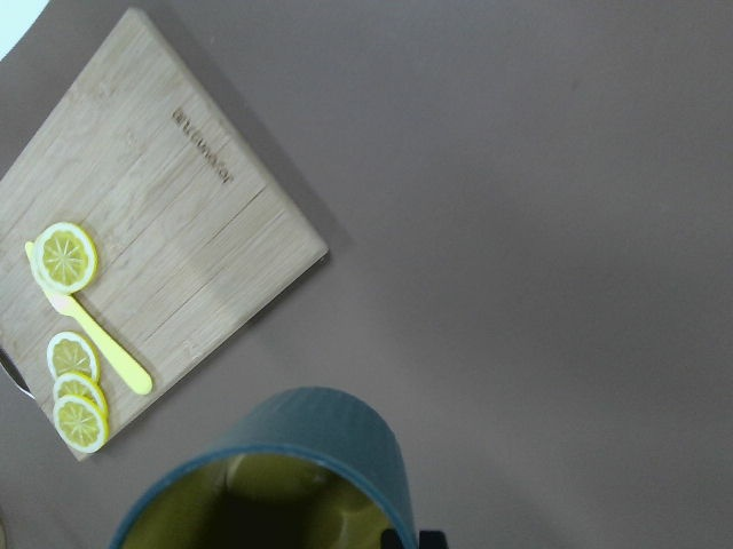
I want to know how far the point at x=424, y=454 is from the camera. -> Around 39.9 centimeters.
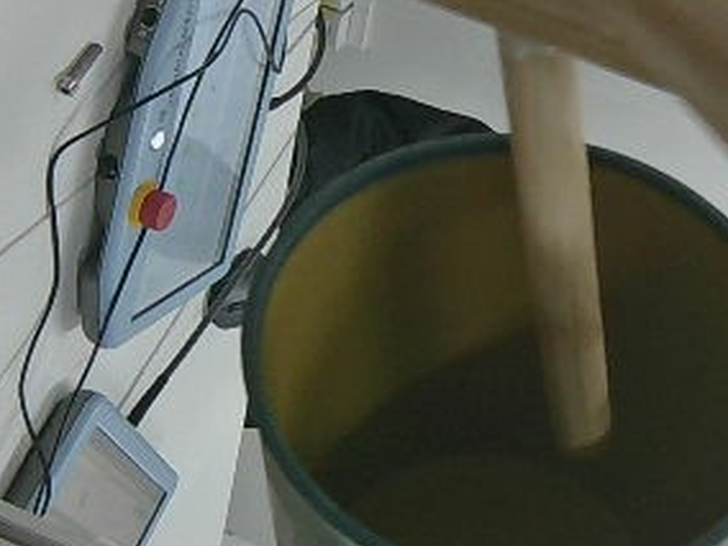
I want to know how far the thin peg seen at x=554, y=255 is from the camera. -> Around 16.3 centimeters.
